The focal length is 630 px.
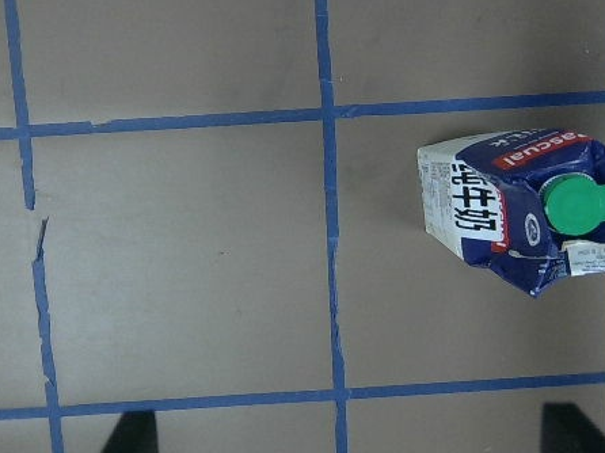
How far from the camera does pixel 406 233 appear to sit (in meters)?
0.522

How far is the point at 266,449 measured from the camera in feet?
1.826

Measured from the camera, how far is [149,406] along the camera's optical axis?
0.547 meters

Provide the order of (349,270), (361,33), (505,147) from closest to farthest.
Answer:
1. (505,147)
2. (361,33)
3. (349,270)

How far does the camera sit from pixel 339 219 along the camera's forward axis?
1.701ft

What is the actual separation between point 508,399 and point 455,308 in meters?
0.095

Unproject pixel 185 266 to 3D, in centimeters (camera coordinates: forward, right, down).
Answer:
(52.3, -9.7, 3.3)

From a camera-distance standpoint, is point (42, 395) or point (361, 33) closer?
point (361, 33)

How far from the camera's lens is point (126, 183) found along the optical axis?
0.509 m

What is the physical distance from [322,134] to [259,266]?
4.73 inches

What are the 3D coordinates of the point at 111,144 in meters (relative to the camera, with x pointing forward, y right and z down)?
(0.502, -0.153, -0.066)

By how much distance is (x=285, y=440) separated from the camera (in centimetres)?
55.5

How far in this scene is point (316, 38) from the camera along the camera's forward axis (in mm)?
490

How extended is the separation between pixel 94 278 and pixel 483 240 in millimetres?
315

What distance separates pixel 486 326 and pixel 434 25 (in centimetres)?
25.3

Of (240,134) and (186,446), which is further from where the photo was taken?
(186,446)

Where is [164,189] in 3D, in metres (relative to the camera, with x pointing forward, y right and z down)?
(0.510, -0.112, -0.030)

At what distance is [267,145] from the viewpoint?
0.505 m

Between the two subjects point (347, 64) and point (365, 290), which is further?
point (365, 290)

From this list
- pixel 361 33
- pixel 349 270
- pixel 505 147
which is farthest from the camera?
pixel 349 270

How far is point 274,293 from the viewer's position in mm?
529

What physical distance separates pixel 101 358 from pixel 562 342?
39.1cm

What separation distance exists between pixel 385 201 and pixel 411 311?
0.316 feet
